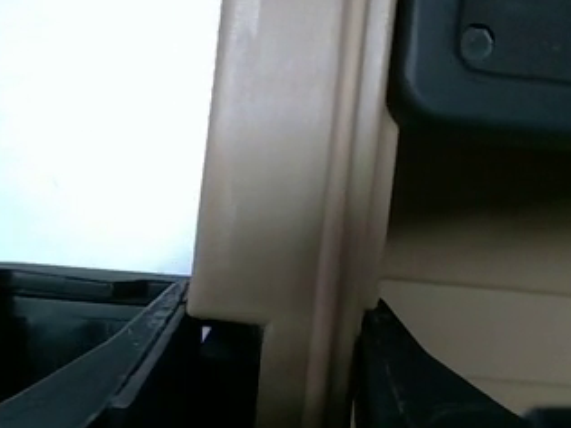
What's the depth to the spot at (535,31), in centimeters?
14.9 cm
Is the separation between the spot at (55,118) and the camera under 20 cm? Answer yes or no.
no
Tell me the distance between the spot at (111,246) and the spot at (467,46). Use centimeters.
20.0 cm
